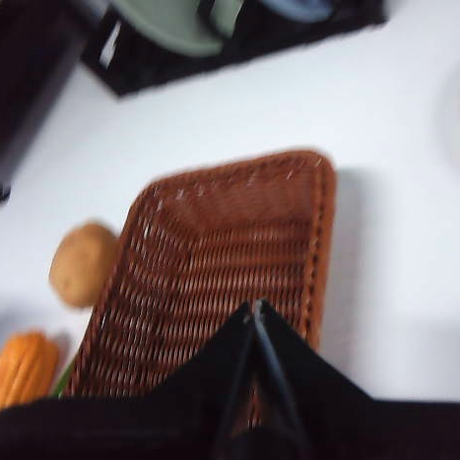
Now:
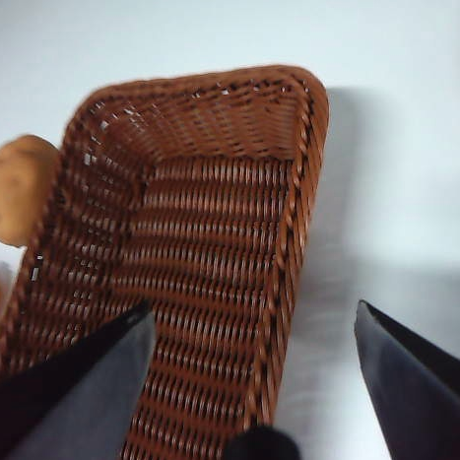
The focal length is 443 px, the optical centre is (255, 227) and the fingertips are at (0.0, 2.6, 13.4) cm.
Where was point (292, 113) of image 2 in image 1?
[308, 181]
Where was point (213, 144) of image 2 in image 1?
[246, 213]
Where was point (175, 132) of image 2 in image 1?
[216, 207]
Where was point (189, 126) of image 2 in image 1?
[227, 201]
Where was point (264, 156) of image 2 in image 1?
[288, 217]
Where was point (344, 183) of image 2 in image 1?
[353, 237]
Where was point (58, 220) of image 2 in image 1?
[123, 278]
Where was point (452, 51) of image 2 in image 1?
[424, 133]
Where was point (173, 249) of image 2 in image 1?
[217, 299]
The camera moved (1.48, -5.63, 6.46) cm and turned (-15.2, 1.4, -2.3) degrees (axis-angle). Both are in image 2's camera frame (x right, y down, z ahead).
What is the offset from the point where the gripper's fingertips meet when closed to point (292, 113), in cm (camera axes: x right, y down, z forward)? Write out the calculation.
In image 1: (308, 181)
Lens distortion: small
Without the rotation = (308, 181) rotated by (15.2, -1.4, 2.3) degrees = (304, 58)
Shift in y = 58 - 113 = -55 px
Pixels from centre = 58 - 227 = -169 px
Depth = (focal length · move down - pixels from centre · move ahead) / shift = (443 · (-5.63) - (-169) · 6.46) / (-55) = (-2494.09 - (-1091.74)) / (-55) = -1402.35 / (-55) = 25.5 cm
Right of the camera = (x - centre x) · depth / focal length = (292 - 255) · 25.5 / 443 = 2.1 cm
Down from the camera = (y - centre y) · depth / focal length = (113 - 227) · 25.5 / 443 = -6.6 cm
From the fingertips = (right, down, depth) - fingertips = (2.1, -6.6, 25.5) - (0.0, 2.6, 13.4) = (2.1, -9.2, 12.1) cm
If I closed now, would that point be between the fingertips? no
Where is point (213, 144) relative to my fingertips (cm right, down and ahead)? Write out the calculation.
In image 1: (246, 213)
Lens distortion: small
Without the rotation = (246, 213) rotated by (15.2, -1.4, 2.3) degrees = (237, 91)
Shift in y = 91 - 144 = -53 px
Pixels from centre = 91 - 227 = -136 px
Depth = (focal length · move down - pixels from centre · move ahead) / shift = (443 · (-5.63) - (-136) · 6.46) / (-53) = (-2494.09 - (-878.56)) / (-53) = -1615.53 / (-53) = 30.5 cm
Right of the camera = (x - centre x) · depth / focal length = (213 - 255) · 30.5 / 443 = -2.9 cm
Down from the camera = (y - centre y) · depth / focal length = (144 - 227) · 30.5 / 443 = -5.7 cm
From the fingertips = (right, down, depth) - fingertips = (-2.9, -5.7, 30.5) - (0.0, 2.6, 13.4) = (-2.9, -8.3, 17.1) cm
If I closed now, would that point be between the fingertips? no
